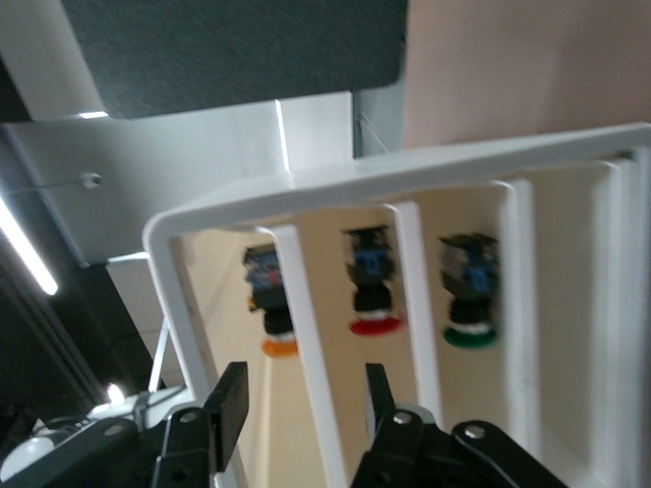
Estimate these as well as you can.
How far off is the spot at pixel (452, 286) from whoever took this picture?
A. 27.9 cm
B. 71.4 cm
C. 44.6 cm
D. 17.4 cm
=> A
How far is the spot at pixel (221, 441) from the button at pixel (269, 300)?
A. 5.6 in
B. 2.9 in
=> A
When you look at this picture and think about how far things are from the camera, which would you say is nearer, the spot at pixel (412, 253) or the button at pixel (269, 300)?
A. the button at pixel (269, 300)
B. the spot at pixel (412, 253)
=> B
